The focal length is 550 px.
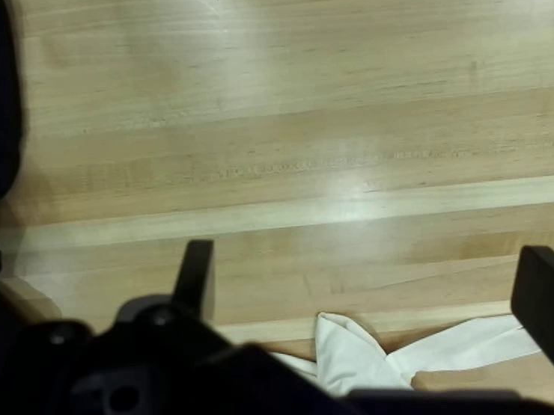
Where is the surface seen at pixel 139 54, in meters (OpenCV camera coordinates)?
(-0.104, -0.116, 0.413)

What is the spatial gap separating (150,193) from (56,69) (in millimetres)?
123

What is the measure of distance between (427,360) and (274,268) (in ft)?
0.607

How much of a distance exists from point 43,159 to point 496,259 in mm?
412

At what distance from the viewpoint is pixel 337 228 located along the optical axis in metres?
0.492

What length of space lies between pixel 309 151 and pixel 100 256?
0.705 ft

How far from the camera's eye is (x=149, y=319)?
0.363 feet

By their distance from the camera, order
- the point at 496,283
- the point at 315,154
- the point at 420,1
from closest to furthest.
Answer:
the point at 420,1
the point at 315,154
the point at 496,283

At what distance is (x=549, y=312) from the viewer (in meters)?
0.143

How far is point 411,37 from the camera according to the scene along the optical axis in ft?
1.349

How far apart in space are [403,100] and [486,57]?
0.068 meters

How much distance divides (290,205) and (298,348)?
0.544 feet

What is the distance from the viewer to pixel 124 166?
0.458 metres

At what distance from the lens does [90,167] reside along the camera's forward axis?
45.8cm

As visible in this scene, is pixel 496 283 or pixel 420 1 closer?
pixel 420 1

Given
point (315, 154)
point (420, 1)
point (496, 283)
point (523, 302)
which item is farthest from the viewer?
point (496, 283)

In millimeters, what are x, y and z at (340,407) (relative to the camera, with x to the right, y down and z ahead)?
(9, 30, 82)

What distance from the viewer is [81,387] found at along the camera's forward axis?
0.104 m

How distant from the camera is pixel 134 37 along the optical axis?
0.406 meters

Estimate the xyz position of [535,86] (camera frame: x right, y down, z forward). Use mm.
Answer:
(202, -95, 432)

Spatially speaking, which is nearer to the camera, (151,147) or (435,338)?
(151,147)

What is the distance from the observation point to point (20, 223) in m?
0.483
